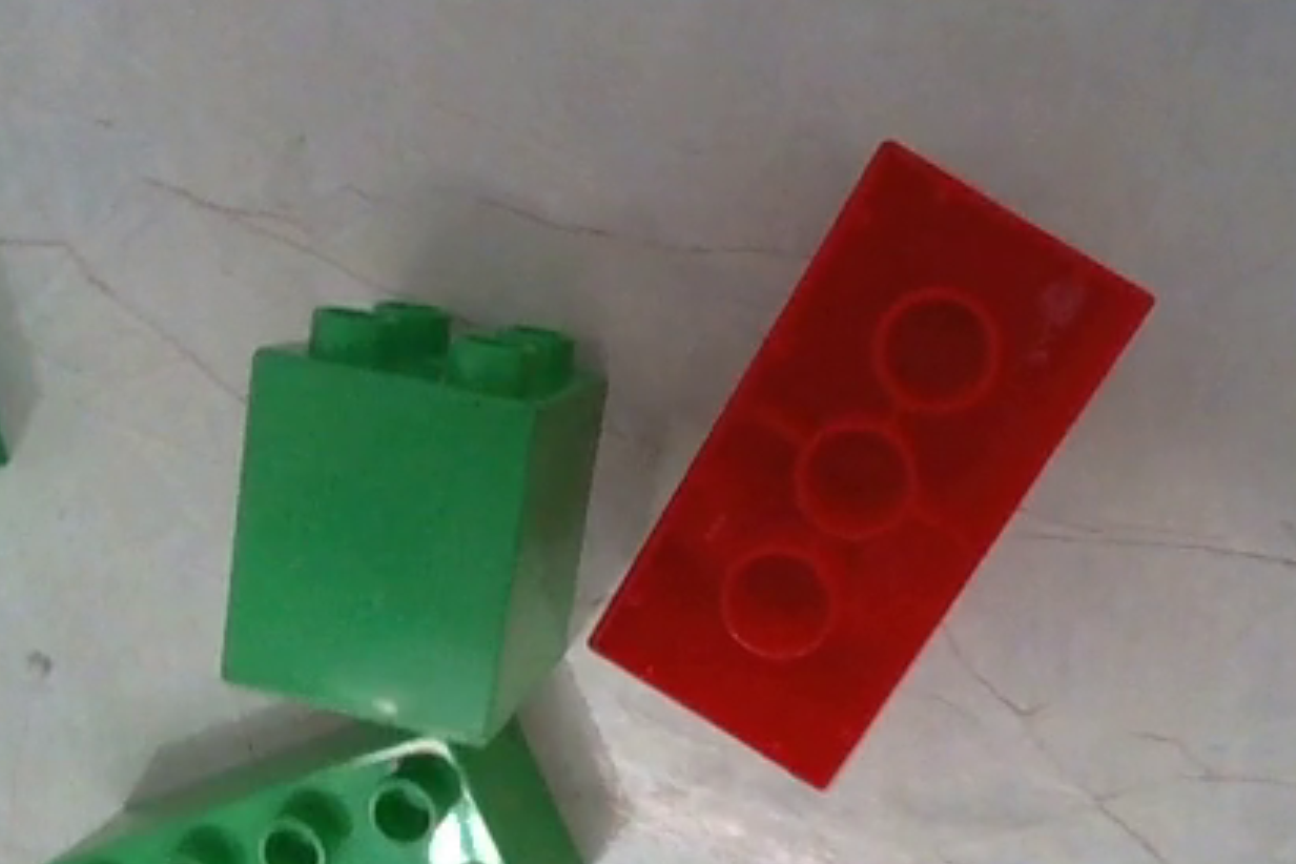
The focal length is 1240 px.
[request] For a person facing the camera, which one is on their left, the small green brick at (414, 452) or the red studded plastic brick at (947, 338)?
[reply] The red studded plastic brick.
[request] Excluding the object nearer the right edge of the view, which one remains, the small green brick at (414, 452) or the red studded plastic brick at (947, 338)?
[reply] The small green brick.
